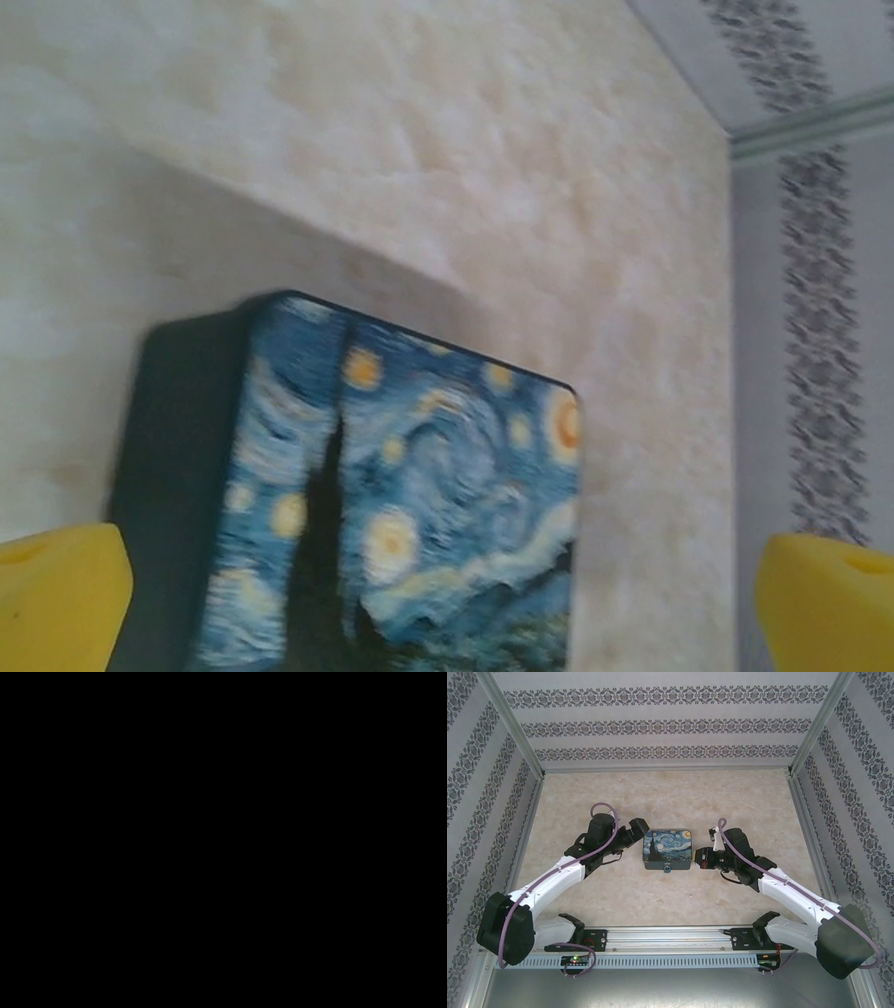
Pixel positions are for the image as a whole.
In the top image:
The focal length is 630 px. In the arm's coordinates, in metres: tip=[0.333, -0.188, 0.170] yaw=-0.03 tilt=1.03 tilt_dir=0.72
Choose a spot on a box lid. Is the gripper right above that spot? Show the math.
Box lid: at (401, 519)
Where the gripper would land: (51, 494)
Gap right in the image ≈ 0.075 m
Gap up in the image ≈ -0.007 m
Image right, in the arm's axes = (cos(yaw), sin(yaw)) = (cos(-0.03), sin(-0.03)) = (1.000, -0.030)
Image up, in the arm's axes = (-sin(yaw), cos(yaw)) = (0.030, 1.000)
Move = gap right × image right + gap up × image up = 0.075 × (1.000, -0.030) + (-0.007) × (0.030, 1.000) = (0.075, -0.009) m
Target = tip + move = (0.333, -0.188) + (0.075, -0.009) = (0.408, -0.197) m
Distance to move = √(0.075² + (-0.009)²) = 0.076 m
Lined up (within 0.02 m)? 0.076 ≥ 0.02, so no
